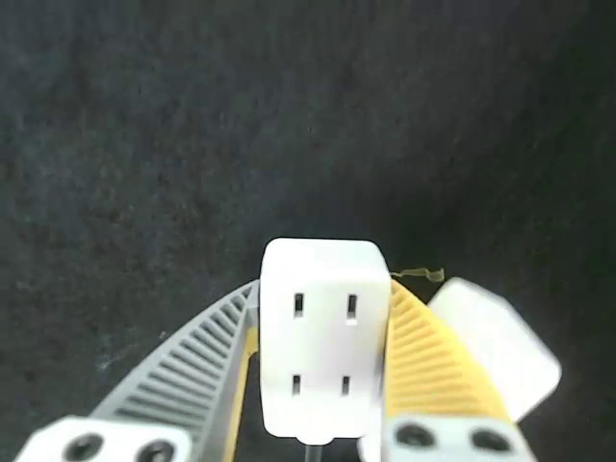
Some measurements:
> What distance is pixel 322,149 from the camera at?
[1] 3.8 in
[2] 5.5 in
1
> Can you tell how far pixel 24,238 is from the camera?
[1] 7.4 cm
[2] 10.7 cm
2
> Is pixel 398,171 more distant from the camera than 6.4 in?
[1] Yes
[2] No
2
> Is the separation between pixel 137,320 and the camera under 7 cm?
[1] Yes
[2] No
2
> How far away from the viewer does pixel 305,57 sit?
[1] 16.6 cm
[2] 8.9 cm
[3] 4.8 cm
2
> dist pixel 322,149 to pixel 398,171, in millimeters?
18 mm
